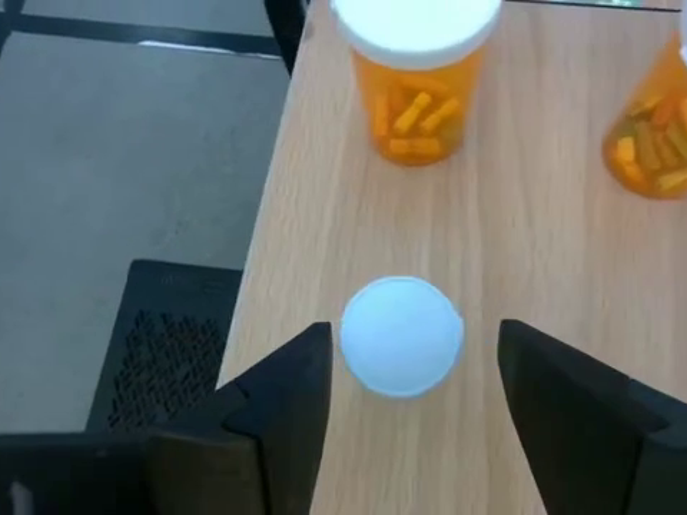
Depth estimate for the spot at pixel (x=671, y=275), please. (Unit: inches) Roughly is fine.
Looks like 6 in.
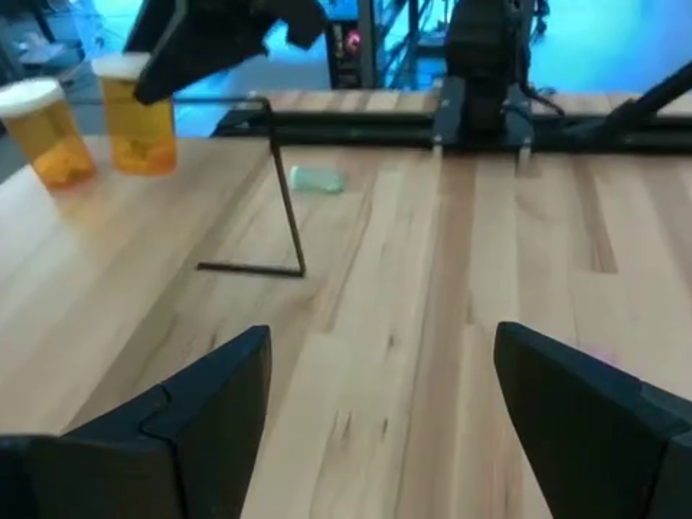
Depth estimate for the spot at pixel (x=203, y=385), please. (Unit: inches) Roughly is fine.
Looks like 3 in.
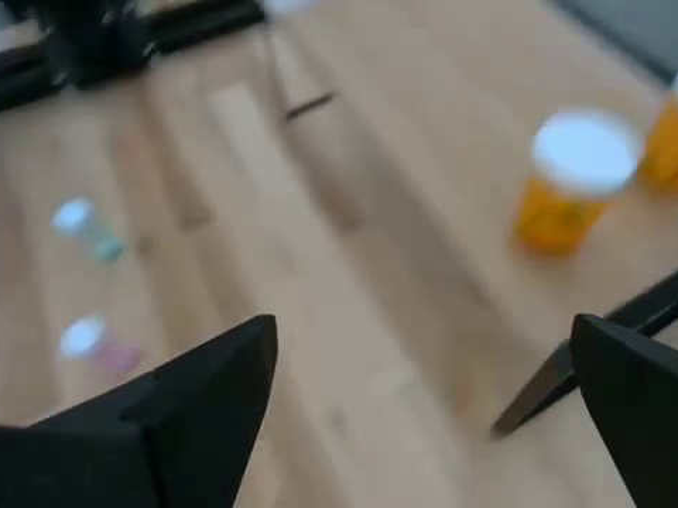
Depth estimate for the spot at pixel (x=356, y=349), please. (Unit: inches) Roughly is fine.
Looks like 15 in.
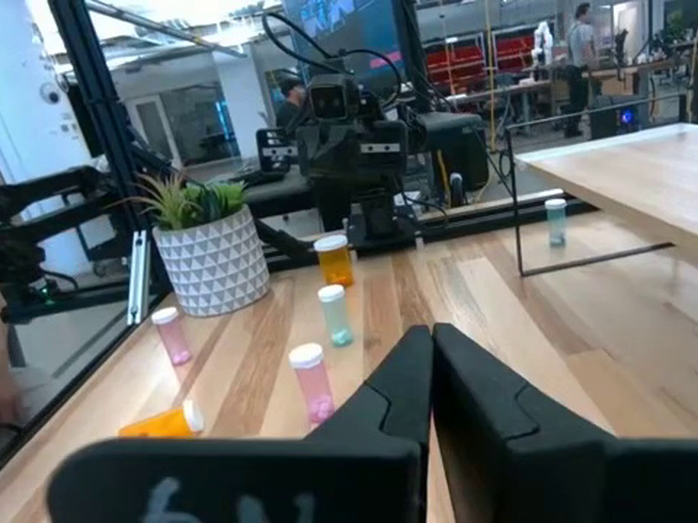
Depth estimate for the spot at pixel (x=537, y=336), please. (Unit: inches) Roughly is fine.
Looks like 16 in.
